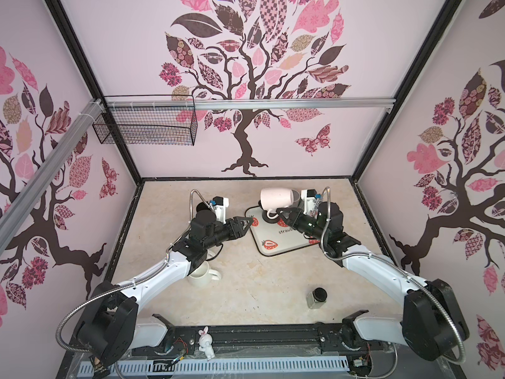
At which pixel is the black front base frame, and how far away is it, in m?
(317, 342), 0.760 m
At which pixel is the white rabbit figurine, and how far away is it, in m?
(205, 339), 0.734 m
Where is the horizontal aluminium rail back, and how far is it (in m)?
(382, 103), 0.944 m
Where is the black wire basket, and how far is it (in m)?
(178, 127), 0.830 m
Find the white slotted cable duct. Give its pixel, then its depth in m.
(338, 361), 0.722 m
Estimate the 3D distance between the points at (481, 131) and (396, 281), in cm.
52.7
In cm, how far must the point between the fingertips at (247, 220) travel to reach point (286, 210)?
13.6
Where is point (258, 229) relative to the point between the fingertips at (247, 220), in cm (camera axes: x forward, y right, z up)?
24.8, 5.7, -6.0
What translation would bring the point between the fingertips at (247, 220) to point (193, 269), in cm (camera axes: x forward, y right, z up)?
-17.8, -15.5, -11.6
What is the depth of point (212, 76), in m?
0.874
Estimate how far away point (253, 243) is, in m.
0.979
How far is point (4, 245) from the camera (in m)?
0.518
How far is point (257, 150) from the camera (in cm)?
116.7
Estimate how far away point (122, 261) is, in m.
0.936
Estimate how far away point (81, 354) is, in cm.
72.7
